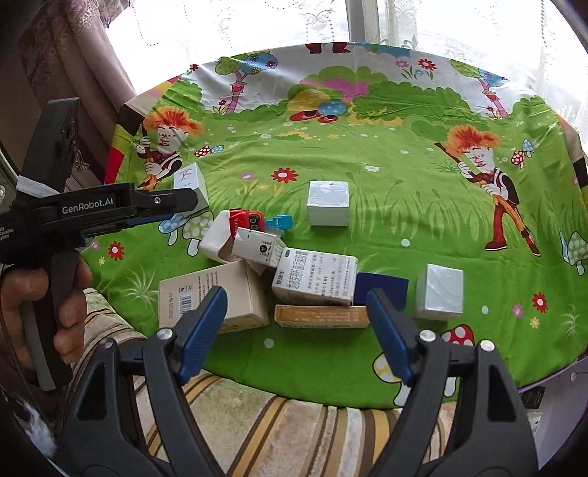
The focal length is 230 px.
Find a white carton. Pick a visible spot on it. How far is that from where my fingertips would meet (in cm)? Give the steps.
Where the fingertips would meet: pixel (299, 290), depth ≈ 12.9 cm
White carton: pixel (327, 206), depth ≈ 23.3 cm
Forward = object depth − fingertip depth = 23.3 − 12.9 = 10.4 cm
Right of the fingertips ≈ 3.0 cm
Down from the fingertips ≈ -6.0 cm
Total distance = √(forward² + right² + down²) = √(10.4² + 3.0² + (-6.0)²) = 12.4 cm
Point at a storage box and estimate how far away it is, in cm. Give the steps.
Pixel: (309, 277)
Opposite edges: (275, 273), (355, 284)
Apparent size = √((355 − 275)² + (284 − 273)²) = 81 px
Physical size ≈ 6.8 cm
Depth = focal length × physical size ÷ apparent size = 230 × 6.8 ÷ 81 = 19.3 cm
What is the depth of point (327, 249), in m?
0.243
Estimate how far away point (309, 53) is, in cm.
41.0
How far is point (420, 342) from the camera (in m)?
0.067
